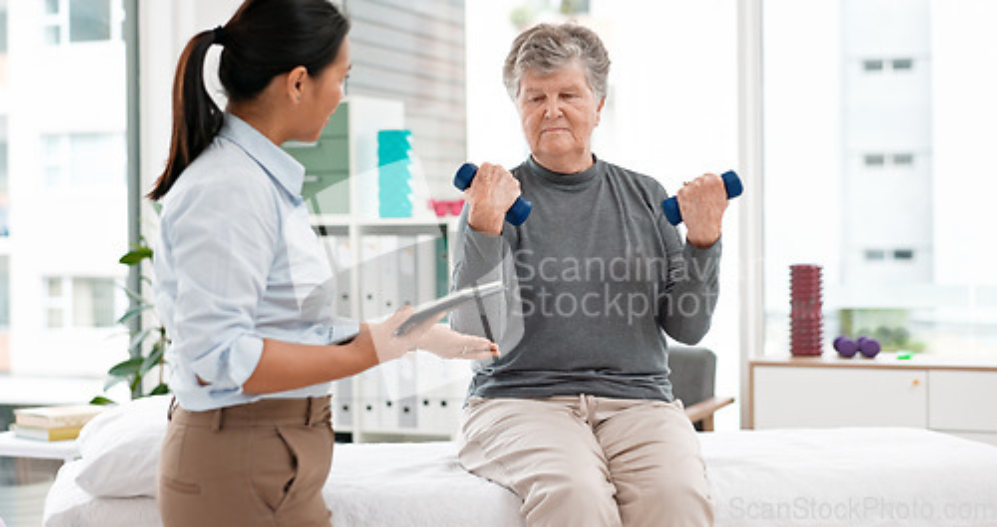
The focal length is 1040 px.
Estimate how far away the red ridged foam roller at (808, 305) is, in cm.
357.0
